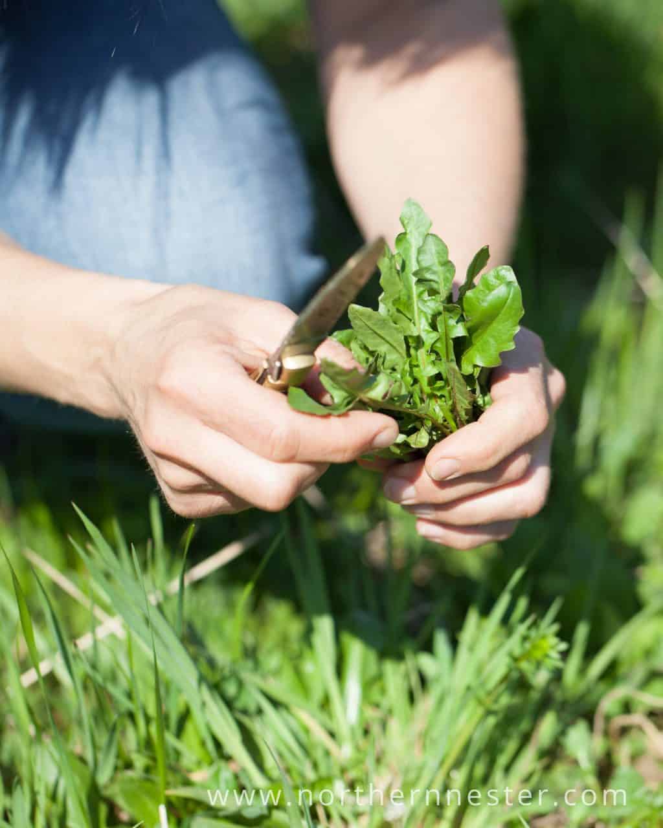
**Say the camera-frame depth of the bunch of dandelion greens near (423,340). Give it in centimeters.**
The distance from the camera to the bunch of dandelion greens near (423,340) is 55.5 cm.

